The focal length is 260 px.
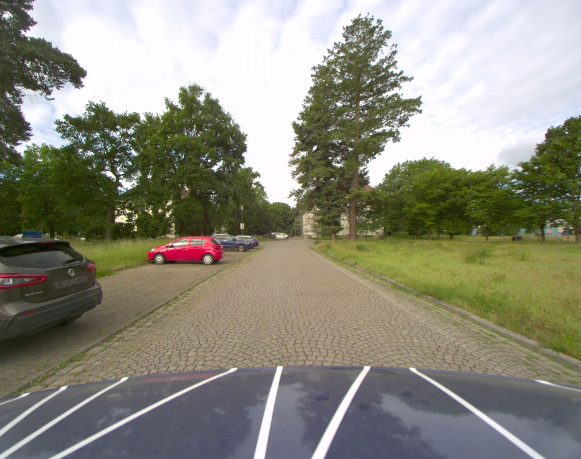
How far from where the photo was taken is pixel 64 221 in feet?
155

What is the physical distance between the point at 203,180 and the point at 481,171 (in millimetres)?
44584

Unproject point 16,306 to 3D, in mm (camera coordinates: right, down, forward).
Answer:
(-3342, 939, 2981)

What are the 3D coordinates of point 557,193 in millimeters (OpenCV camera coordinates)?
(26175, -3473, 26623)

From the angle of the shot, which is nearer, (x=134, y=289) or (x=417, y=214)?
(x=134, y=289)

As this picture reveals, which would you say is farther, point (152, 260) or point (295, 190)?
point (295, 190)

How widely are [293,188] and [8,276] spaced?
125 feet

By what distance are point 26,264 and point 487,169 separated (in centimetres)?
4433

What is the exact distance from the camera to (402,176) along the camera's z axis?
55.5 meters

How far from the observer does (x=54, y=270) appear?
3613mm

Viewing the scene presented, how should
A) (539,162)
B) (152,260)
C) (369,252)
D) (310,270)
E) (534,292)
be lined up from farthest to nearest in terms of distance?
(539,162) > (369,252) > (152,260) > (310,270) > (534,292)

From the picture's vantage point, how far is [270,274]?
1037 cm

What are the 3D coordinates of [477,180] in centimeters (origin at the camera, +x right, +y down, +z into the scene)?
(2445, -634, 3523)

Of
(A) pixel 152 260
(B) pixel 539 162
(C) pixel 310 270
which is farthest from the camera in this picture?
(B) pixel 539 162

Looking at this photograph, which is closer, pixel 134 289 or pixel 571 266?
pixel 134 289

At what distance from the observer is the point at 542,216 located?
24.9 metres

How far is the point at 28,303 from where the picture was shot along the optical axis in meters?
3.20

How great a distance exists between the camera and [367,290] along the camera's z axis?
24.6ft

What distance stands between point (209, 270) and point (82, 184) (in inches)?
1096

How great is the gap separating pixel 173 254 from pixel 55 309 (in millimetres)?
9936

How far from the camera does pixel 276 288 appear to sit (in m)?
7.78

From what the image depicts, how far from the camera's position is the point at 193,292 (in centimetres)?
764

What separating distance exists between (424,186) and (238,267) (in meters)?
35.7
